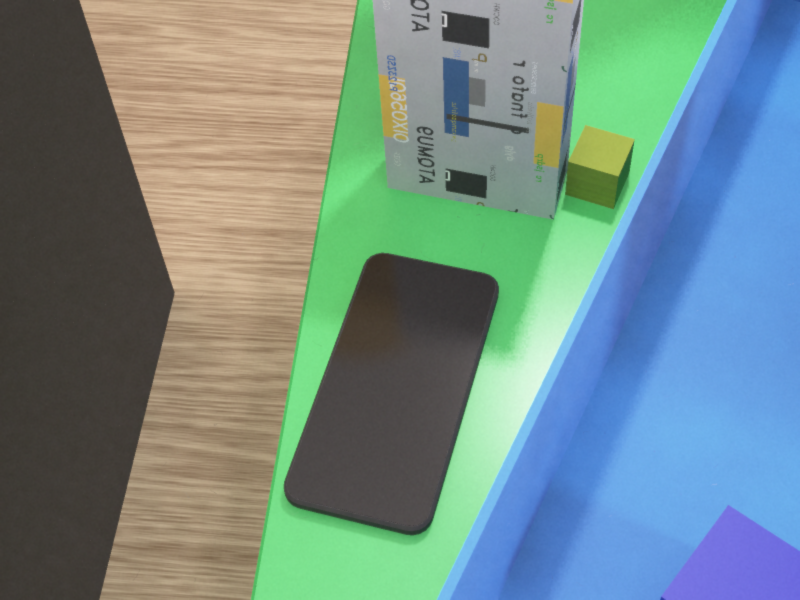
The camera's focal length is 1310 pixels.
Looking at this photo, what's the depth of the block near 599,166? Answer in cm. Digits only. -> 72.5
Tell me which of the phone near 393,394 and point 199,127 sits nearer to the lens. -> phone near 393,394
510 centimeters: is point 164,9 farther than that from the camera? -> No.
